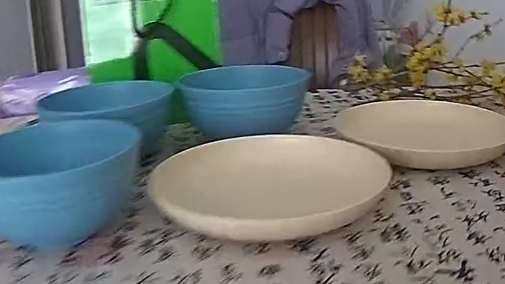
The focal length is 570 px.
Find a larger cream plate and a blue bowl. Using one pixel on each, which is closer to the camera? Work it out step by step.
Larger cream plate: pixel (260, 187), depth: about 50.8 cm
Blue bowl: pixel (41, 184), depth: about 35.7 cm
Compare the depths: 35.7 < 50.8
Answer: blue bowl
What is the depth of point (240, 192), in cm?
49.9
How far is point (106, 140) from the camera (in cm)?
47.3
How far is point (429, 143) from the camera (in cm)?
59.2
